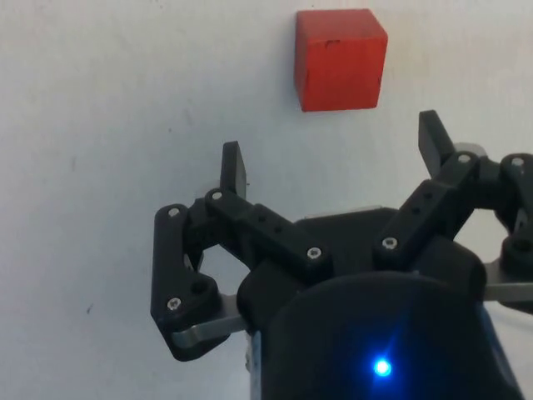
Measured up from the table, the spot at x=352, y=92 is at 4.6 centimetres.
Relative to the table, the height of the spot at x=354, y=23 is 2.7 centimetres.
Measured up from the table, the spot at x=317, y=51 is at 4.9 centimetres.
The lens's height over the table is 34.9 centimetres.
